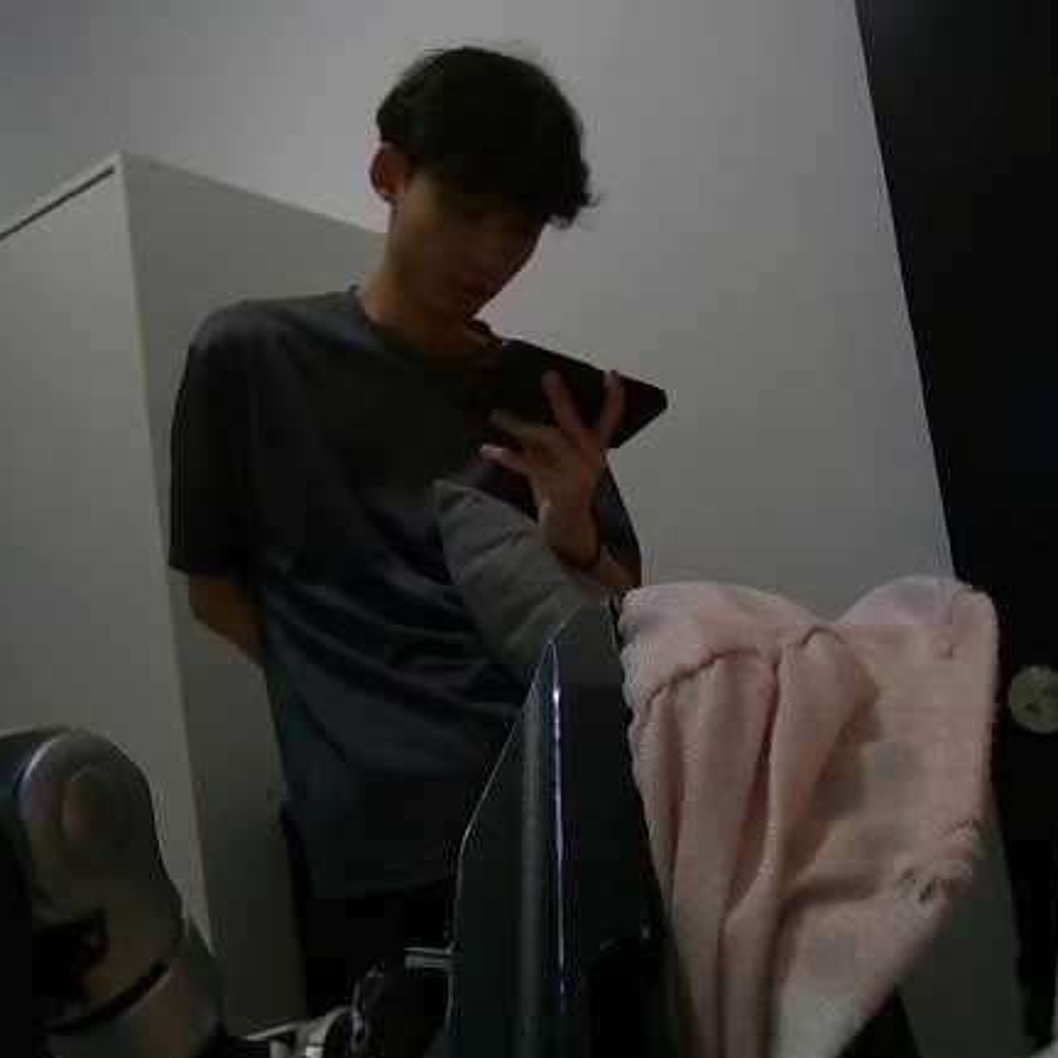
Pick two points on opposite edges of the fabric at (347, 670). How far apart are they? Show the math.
Real span ~ 56.4 cm
Endpoints: (342, 893), (356, 300)
Span in pixels = sqrt((356 - 342)**2 + (893 - 300)**2) = 593 px
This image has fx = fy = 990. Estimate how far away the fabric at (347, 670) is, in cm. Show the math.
Depth = focal length * real span / span in pixels = 990 * 56.4 / 593 = 94.2 cm
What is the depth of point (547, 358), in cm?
81.8
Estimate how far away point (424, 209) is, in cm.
88.8
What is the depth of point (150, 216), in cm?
114.6
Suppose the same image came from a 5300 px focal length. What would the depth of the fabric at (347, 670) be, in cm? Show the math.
Depth = focal length * real span / span in pixels = 5300 * 56.4 / 593 = 504.1 cm
